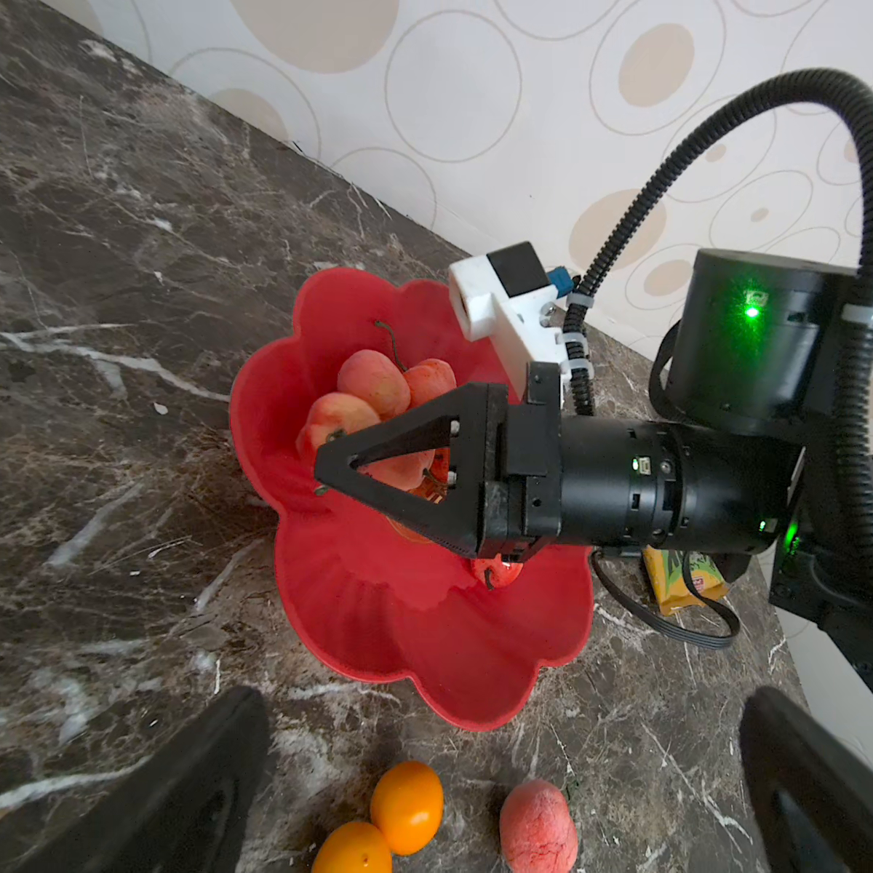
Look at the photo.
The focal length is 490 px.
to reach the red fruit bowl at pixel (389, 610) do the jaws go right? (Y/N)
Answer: N.
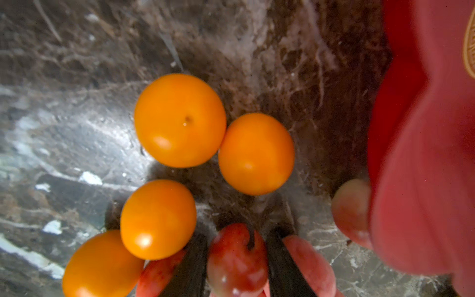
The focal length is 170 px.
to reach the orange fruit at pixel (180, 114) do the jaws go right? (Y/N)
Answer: N.
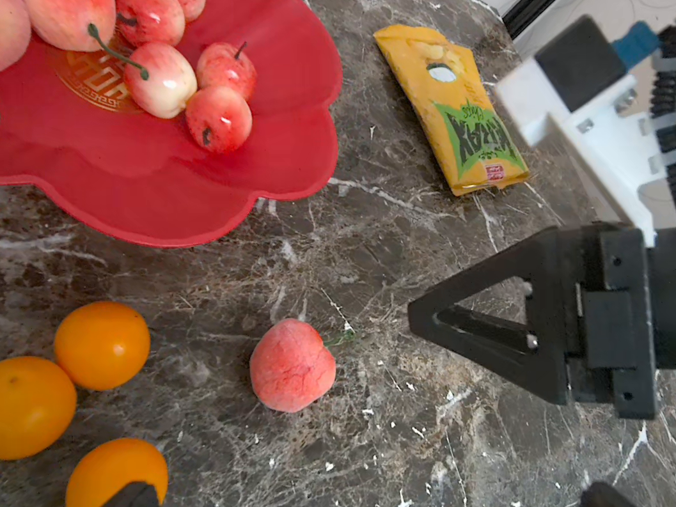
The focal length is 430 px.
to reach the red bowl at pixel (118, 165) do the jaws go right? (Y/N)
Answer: N.
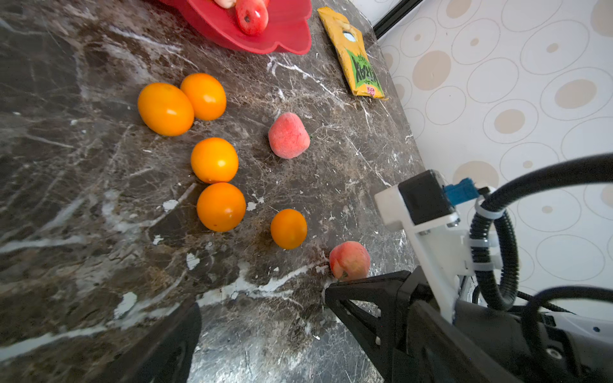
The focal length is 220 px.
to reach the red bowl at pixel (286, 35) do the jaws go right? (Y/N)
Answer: N.
